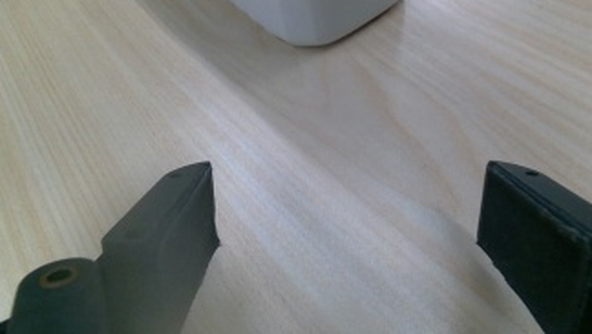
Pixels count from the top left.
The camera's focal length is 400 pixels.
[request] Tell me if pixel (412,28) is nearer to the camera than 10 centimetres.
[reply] No.
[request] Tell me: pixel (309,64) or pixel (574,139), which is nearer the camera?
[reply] pixel (574,139)
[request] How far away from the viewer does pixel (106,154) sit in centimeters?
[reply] 14.7
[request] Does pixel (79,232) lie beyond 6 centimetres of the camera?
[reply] Yes.
